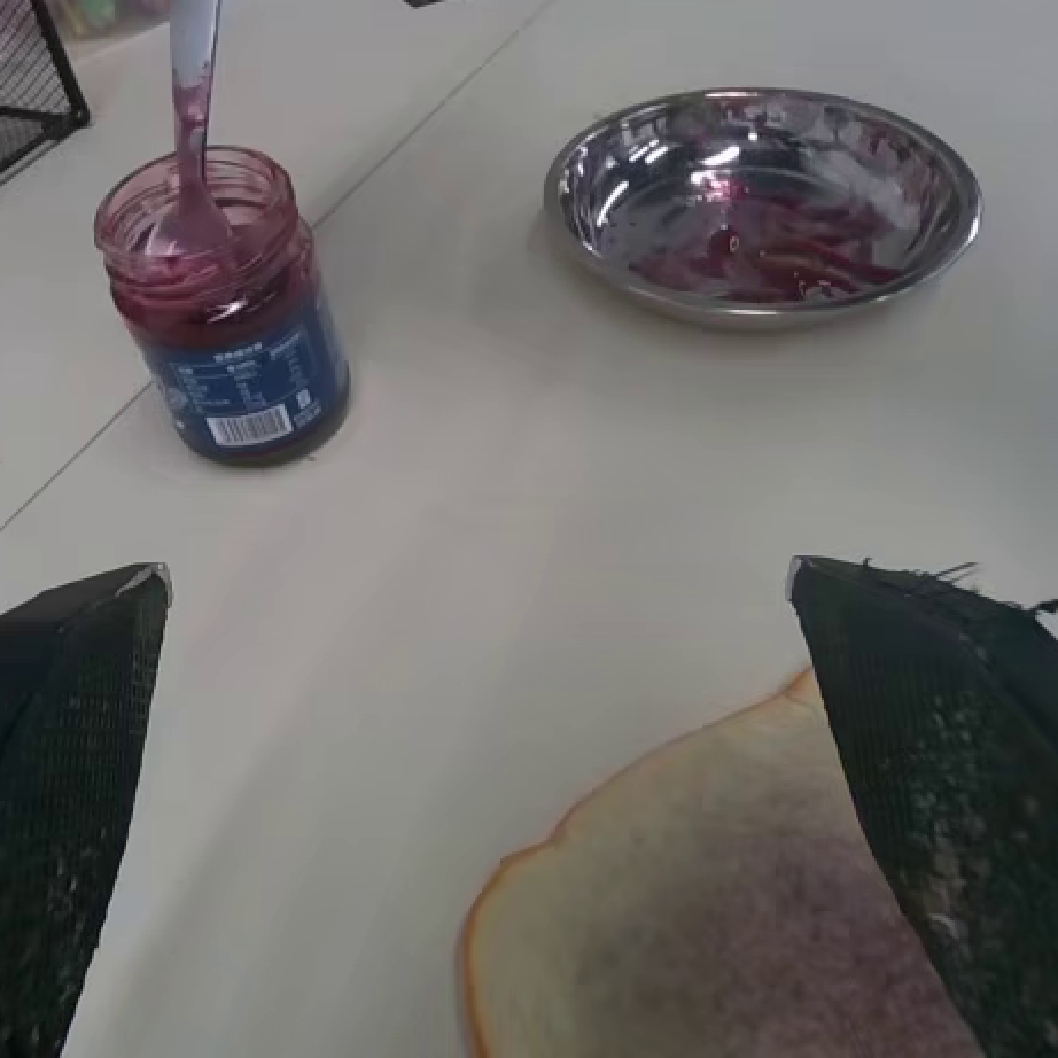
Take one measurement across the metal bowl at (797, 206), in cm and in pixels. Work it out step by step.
Real size ≈ 13.7 cm
Edge pixels: (545, 206), (981, 206)
Apparent size = 981 − 545 = 436 px
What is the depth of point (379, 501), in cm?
26.5
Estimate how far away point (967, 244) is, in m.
0.28
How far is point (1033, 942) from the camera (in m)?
0.06
